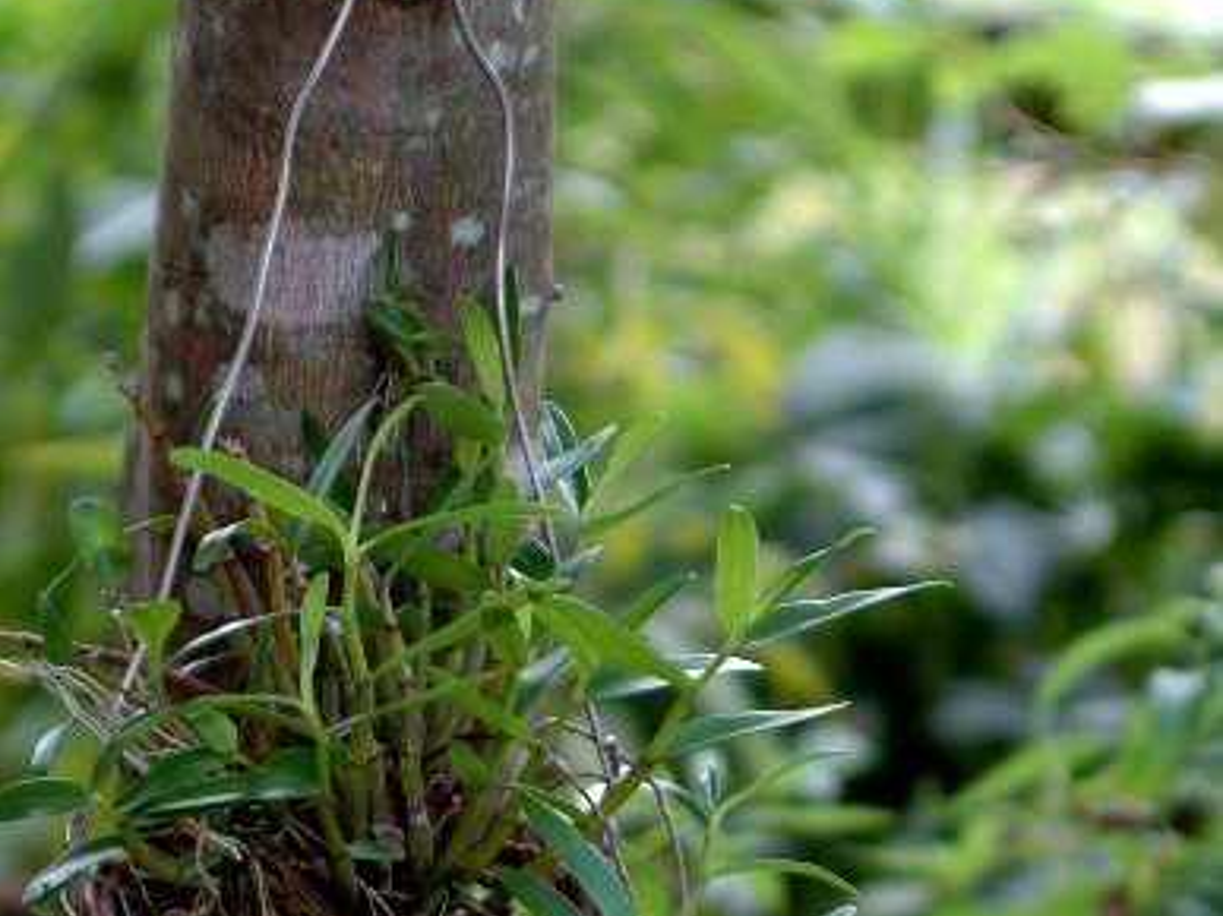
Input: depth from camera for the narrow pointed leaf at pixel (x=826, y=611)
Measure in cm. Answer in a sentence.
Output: The narrow pointed leaf at pixel (x=826, y=611) is at a depth of 112.5 centimetres.
